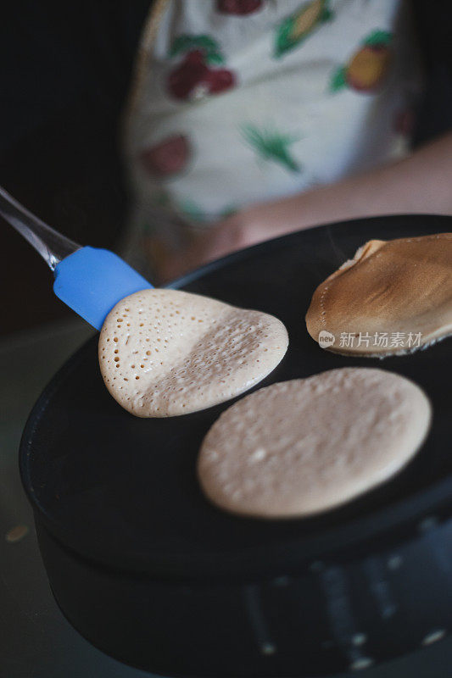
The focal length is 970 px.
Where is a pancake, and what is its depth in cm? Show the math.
Location: (311, 441)
Edges: (199, 480), (428, 404)
Span in pixels = √((428 - 199)² + (480 - 404)²) = 241 px
Real span ≈ 10.5 cm
Depth = focal length × real span / span in pixels = 970 × 10.5 / 241 = 42.3 cm
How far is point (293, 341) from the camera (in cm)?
47.6
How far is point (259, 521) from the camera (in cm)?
40.7
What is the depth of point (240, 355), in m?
0.471
